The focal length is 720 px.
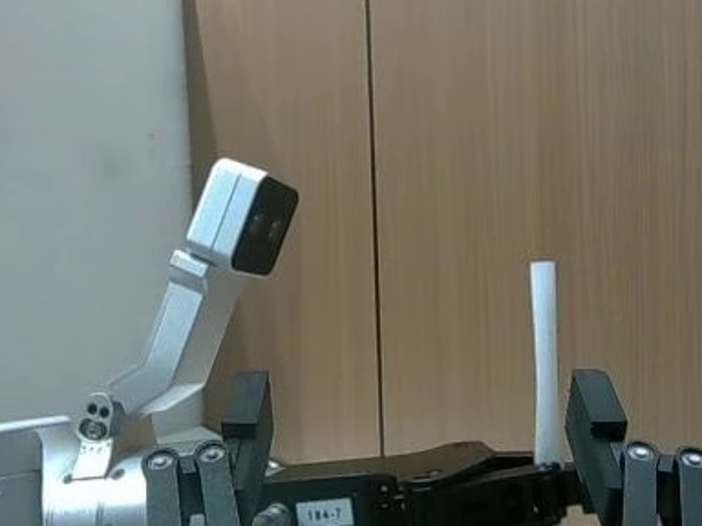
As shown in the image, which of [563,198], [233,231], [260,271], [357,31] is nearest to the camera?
[233,231]

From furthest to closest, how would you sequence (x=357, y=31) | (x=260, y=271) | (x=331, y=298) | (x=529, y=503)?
(x=331, y=298), (x=357, y=31), (x=260, y=271), (x=529, y=503)

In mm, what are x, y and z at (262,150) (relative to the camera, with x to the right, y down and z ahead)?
(-98, -125, 795)

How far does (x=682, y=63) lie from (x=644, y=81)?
0.088ft

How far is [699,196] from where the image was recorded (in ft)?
1.39

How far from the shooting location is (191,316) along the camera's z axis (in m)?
0.29

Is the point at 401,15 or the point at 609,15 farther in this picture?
the point at 401,15

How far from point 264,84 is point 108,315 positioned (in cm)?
33.3

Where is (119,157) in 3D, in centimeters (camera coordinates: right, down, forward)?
(-27.3, -12.5, 85.4)

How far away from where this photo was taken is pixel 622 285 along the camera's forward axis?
1.550 feet

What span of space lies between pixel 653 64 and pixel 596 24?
5.1cm

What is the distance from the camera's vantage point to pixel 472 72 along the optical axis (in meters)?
0.55

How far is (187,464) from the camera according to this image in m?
0.15

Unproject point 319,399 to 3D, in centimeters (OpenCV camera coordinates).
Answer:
(-3.3, 14.4, 76.9)

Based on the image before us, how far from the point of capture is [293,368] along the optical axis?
2.625ft

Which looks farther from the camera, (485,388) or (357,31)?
(357,31)

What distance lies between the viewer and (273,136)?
2.544ft

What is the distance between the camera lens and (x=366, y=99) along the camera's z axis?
2.134ft

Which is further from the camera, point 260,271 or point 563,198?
point 563,198

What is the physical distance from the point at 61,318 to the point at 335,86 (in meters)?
0.42

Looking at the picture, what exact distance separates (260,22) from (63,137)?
0.844 feet

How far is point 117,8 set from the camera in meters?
0.83

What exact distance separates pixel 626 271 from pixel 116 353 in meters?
0.63
